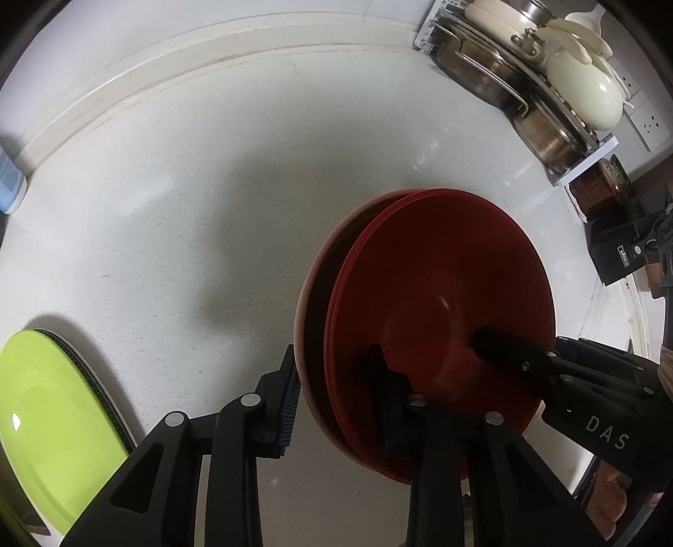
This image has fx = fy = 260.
how far is it the spot at [289, 102] to the white counter at [168, 210]
They're about 16.5 centimeters apart.

Let me know the depth of the white counter at [168, 210].
About 16.3 centimeters from the camera.

Tell me the distance between the spot at [440, 327] and the spot at [451, 230].
Estimated: 5.7 centimeters.

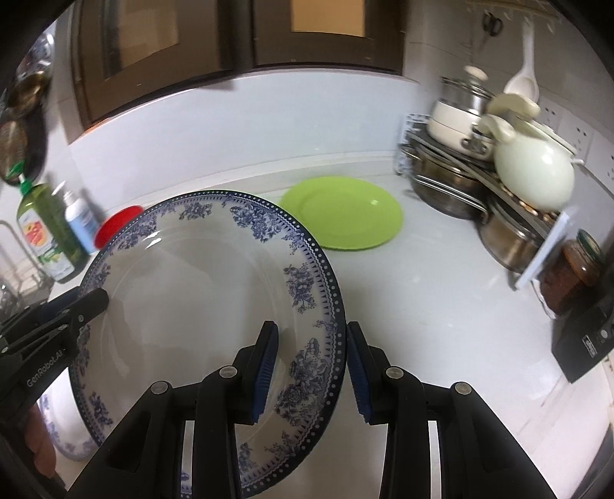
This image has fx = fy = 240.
how far is it the spot at [148, 417] to the green plate at [344, 213]
They're about 40.5 centimeters apart.

Let me know the depth of the spot at [408, 85].
About 37.8 centimeters from the camera.

Tell me the distance between the spot at [495, 165] and the spot at [446, 121].
Estimated: 12.6 centimeters.

